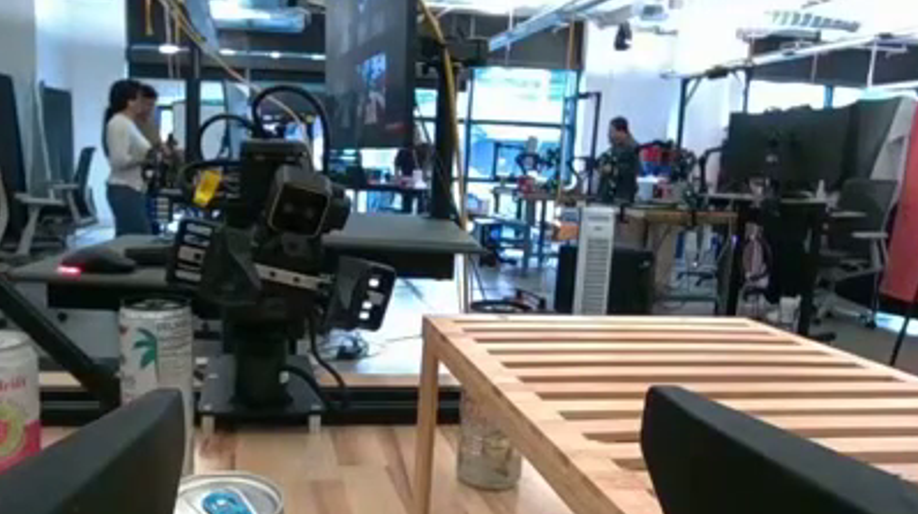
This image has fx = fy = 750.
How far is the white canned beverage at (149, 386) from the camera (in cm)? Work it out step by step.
Actual size: about 5.5 cm
Edges: (121, 386), (192, 386)
Size in the image = 192 - 121 = 71 px
Distance = focal length * actual size / size in the image = 750 * 5.5 / 71 = 58.1 cm
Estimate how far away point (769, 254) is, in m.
4.613
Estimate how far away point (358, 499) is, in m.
0.619
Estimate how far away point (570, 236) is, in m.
4.279
